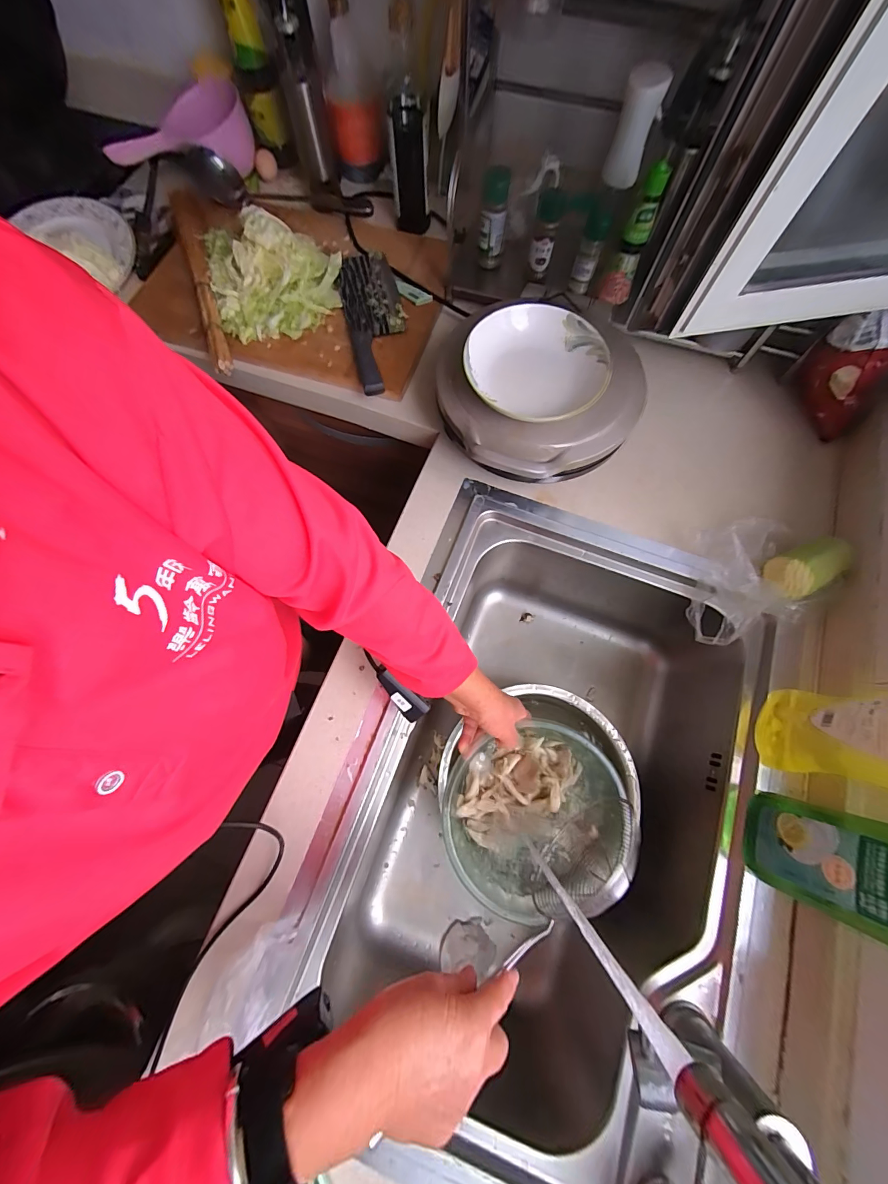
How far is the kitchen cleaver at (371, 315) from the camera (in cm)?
63.3
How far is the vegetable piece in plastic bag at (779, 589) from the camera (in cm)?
51.3
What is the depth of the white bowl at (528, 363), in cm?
48.9
